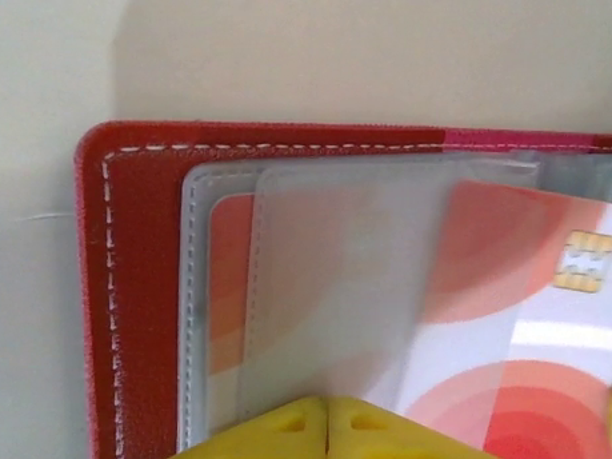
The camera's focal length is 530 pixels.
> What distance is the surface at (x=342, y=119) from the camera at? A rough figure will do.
It's about 3 inches away.
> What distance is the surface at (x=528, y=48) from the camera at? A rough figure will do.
It's about 4 inches away.
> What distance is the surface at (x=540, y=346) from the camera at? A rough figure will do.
It's about 4 inches away.
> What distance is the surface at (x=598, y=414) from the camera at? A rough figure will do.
It's about 4 inches away.
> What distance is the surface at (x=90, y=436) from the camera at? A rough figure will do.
It's about 3 inches away.
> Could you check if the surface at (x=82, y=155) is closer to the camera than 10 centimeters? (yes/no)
Yes
